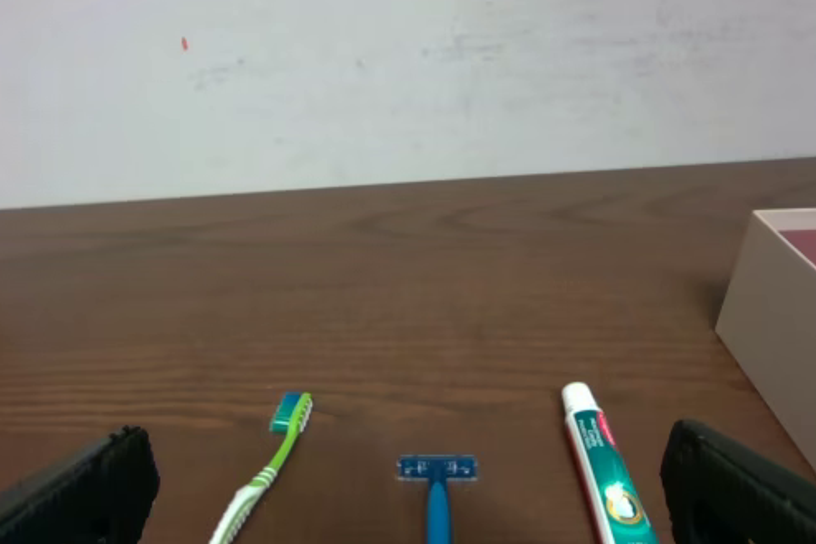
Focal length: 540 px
pointing at the blue razor: required horizontal and vertical move
[a] 2.2 centimetres left; 14.8 centimetres up [b] 2.2 centimetres right; 14.8 centimetres down [c] 2.2 centimetres left; 14.8 centimetres down [d] 2.2 centimetres right; 14.8 centimetres up
Answer: [b]
Find the left/right offset of the toothbrush at x=294, y=409 relative to the tips of the gripper.
[a] 5.9 centimetres right [b] 5.9 centimetres left
Answer: [b]
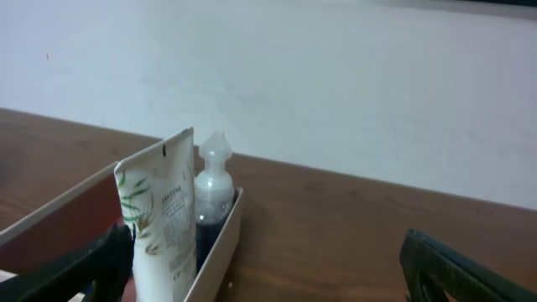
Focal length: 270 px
Find the left/right offset of the white leaf-printed tube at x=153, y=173 relative to the tips of the gripper.
[a] 7.5 centimetres left [b] 7.5 centimetres right
Answer: [a]
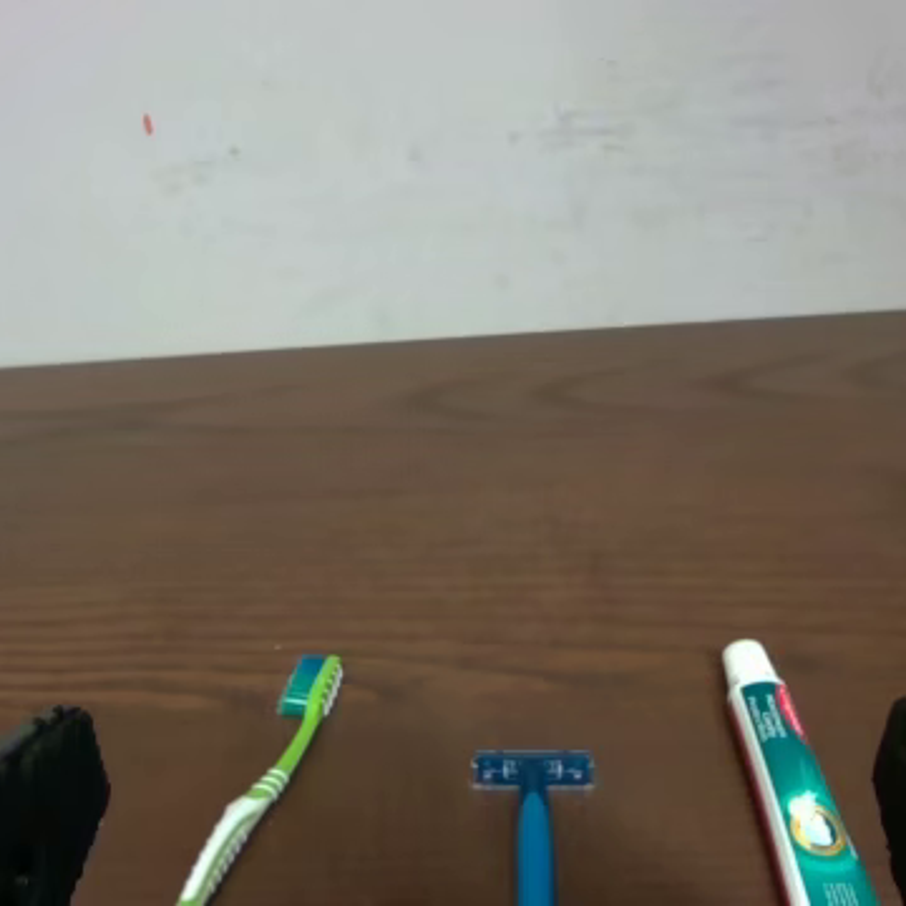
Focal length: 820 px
Find the left/right offset of the toothbrush at x=315, y=680 relative to the tips of the gripper.
[a] 5.9 centimetres left [b] 5.9 centimetres right
Answer: [a]
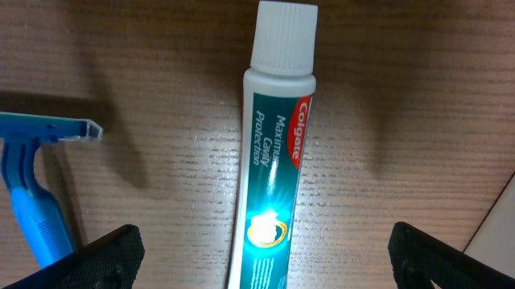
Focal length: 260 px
Find the left/right offset of the blue razor relative to the tips of the gripper.
[a] 7.3 centimetres left [b] 7.3 centimetres right
Answer: [a]
